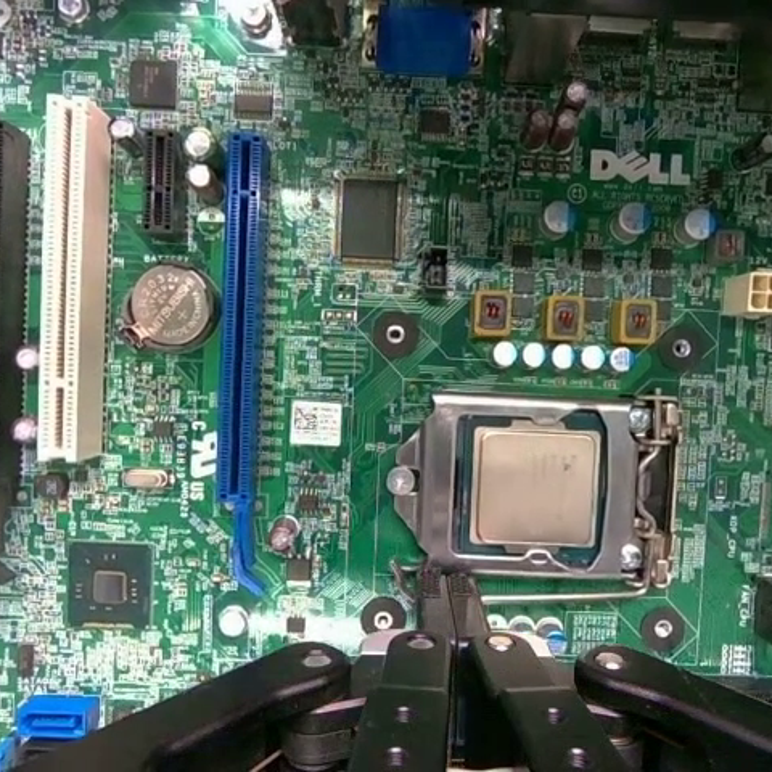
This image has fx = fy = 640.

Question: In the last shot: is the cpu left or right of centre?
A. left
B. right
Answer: B

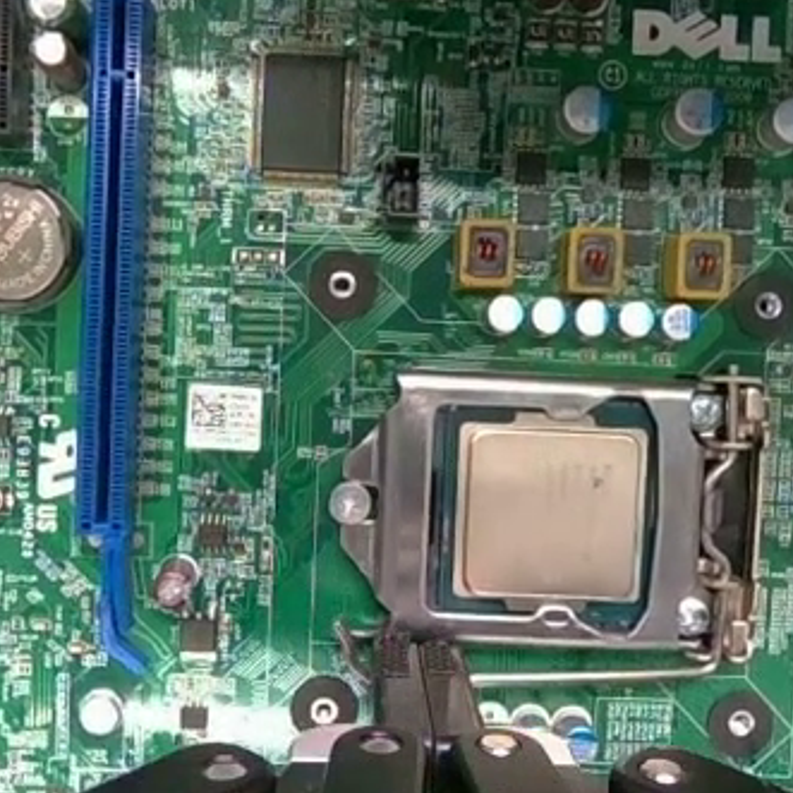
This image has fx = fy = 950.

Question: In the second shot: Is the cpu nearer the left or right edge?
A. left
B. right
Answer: B

